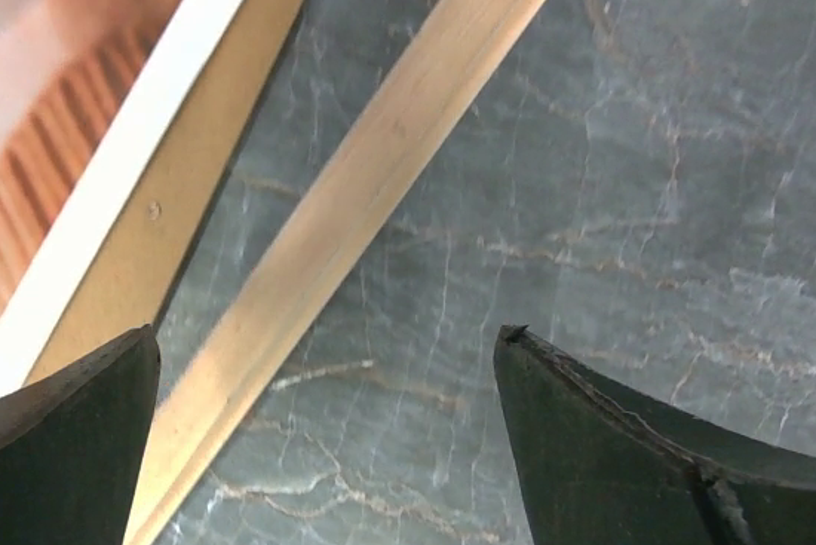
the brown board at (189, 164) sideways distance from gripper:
Left by 4 centimetres
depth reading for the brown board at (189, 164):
19 centimetres
